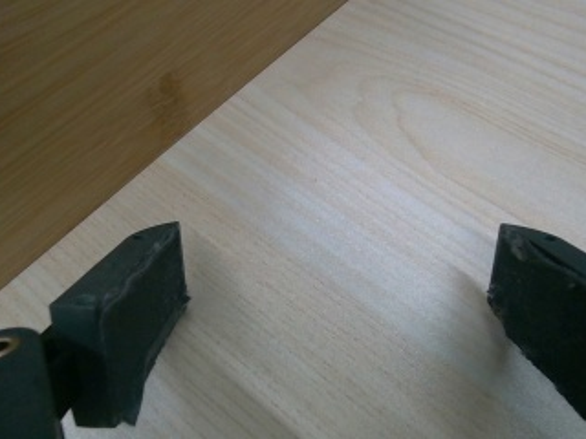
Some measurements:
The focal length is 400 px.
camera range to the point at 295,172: 12.3 cm.
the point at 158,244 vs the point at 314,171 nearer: The point at 158,244.
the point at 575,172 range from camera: 11.9 cm.
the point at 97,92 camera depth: 9.7 cm.
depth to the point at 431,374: 9.2 cm.
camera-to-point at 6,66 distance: 7.8 cm.
